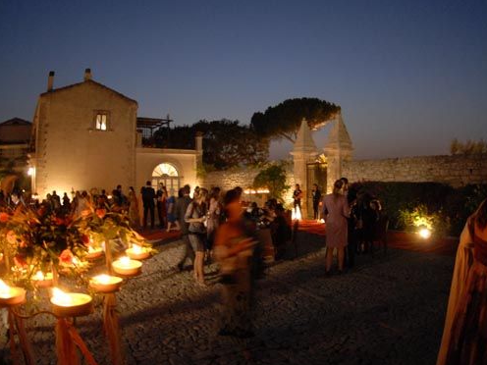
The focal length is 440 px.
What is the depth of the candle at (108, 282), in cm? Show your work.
Edge pixels: (88, 283), (122, 283)
Real size ≈ 30.4 cm
Size in the image = 122 − 88 = 34 px
Depth = focal length × real size ÷ size in the image = 440 × 30.4 ÷ 34 = 393.4 cm
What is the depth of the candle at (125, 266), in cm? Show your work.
Edge pixels: (111, 266), (142, 266)
Real size ≈ 31.0 cm
Size in the image = 142 − 111 = 31 px
Depth = focal length × real size ÷ size in the image = 440 × 31.0 ÷ 31 = 440.0 cm
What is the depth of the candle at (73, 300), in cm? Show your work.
Edge pixels: (49, 301), (92, 301)
Real size ≈ 32.3 cm
Size in the image = 92 − 49 = 43 px
Depth = focal length × real size ÷ size in the image = 440 × 32.3 ÷ 43 = 330.5 cm
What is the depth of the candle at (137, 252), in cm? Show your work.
Edge pixels: (126, 249), (151, 255)
Real size ≈ 29.1 cm
Size in the image = √((151 − 126)² + (255 − 249)²) = 26 px
Depth = focal length × real size ÷ size in the image = 440 × 29.1 ÷ 26 = 492.5 cm
